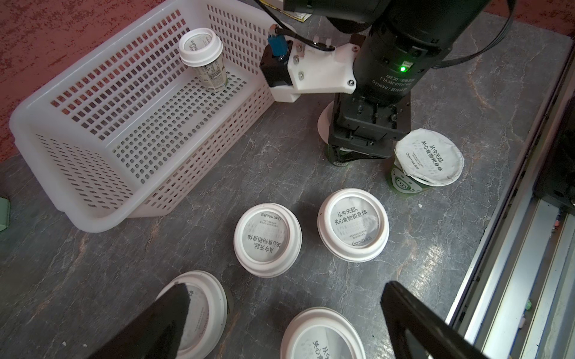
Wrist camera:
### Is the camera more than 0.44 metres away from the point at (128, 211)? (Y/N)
N

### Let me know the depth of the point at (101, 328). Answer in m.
Along the camera's viewing axis, the point at (101, 328) is 0.257 metres out.

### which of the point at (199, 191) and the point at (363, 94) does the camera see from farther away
Ranking the point at (199, 191) and the point at (363, 94) by depth, the farther comes out as the point at (199, 191).

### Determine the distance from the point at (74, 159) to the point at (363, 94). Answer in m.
The point at (74, 159) and the point at (363, 94) sit about 0.380 metres from each other.

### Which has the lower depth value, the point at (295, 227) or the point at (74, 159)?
Of the point at (295, 227) and the point at (74, 159), the one in front from the camera's view is the point at (295, 227).

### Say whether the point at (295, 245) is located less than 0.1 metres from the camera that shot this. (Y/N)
N

